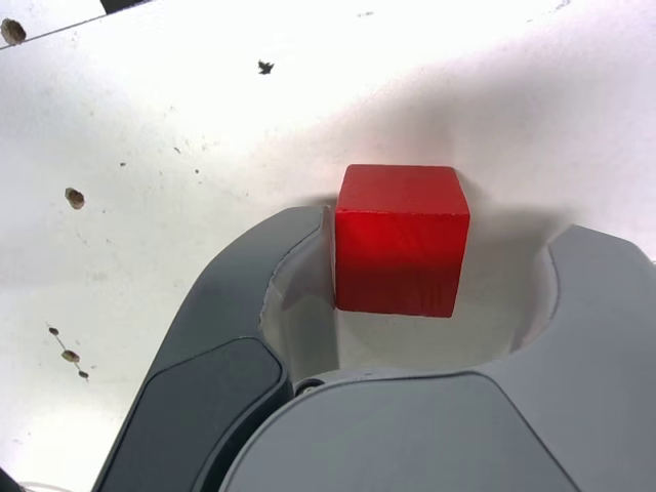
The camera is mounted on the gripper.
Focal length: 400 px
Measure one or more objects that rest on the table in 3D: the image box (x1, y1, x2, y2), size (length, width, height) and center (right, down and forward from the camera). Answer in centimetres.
- red cube: [335, 165, 469, 318], [3.8, 3.7, 4.4], [2.4, -0.5, 14.1] cm

